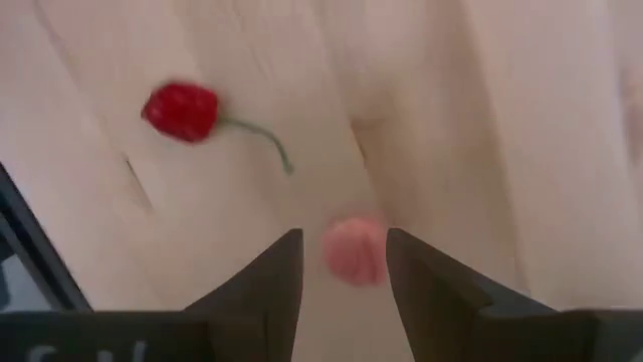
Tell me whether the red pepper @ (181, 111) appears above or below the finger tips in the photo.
above
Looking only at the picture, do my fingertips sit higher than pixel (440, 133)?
no
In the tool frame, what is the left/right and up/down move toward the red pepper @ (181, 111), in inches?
2.4 left; 1.5 up
